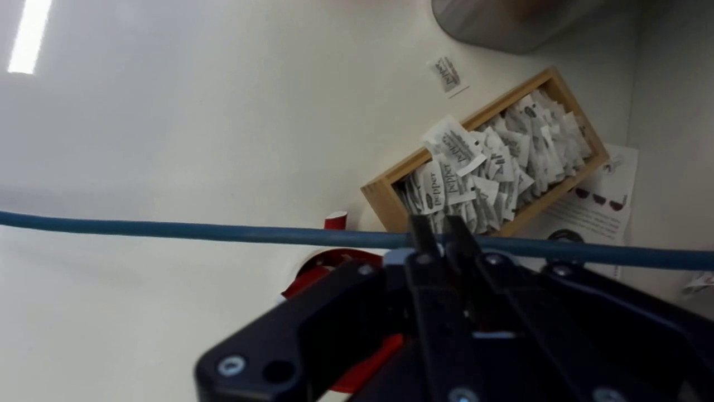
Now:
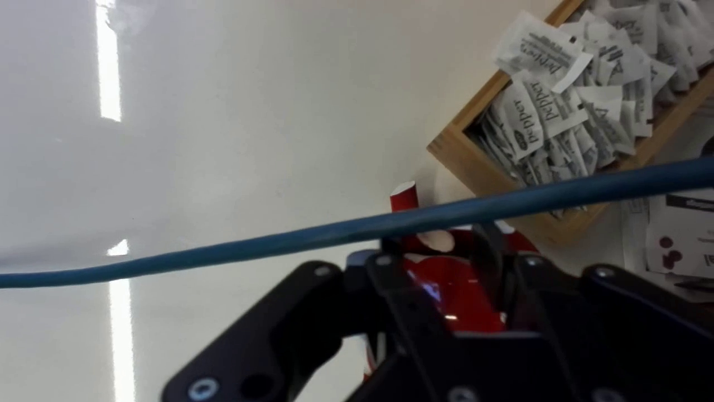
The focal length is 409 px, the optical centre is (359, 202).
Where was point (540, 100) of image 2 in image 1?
[447, 177]
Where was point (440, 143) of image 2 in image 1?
[372, 188]
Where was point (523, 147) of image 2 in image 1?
[430, 207]
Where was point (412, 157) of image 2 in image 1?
[348, 193]
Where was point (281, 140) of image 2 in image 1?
[247, 152]
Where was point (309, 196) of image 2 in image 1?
[259, 203]
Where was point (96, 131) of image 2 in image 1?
[83, 100]
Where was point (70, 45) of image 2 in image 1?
[80, 20]
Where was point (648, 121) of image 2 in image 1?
[512, 210]
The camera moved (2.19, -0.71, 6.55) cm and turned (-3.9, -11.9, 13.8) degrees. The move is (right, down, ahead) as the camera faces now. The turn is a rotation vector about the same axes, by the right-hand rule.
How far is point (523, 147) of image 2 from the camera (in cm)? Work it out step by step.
Match in image 1: (430, 207)
Lens distortion: small
Without the rotation = (430, 207) rotated by (3.9, 11.9, -13.8) degrees = (517, 150)
Parallax in x = 517 - 523 = -6 px, too small to triangulate
Estimated depth ~ 22.2 cm
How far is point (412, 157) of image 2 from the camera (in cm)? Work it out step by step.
Match in image 1: (348, 193)
Lens distortion: small
Without the rotation = (348, 193) rotated by (3.9, 11.9, -13.8) degrees = (428, 157)
Parallax in x = 428 - 412 = 16 px
Pixels from centre = 428 - 359 = 69 px
Depth = (focal length * move right - pixels from centre * move ahead) / parallax = (409 * 2.19 - 69 * 6.55) / 16 = (895.71 - 451.95) / 16 = 443.76 / 16 = 27.7 cm
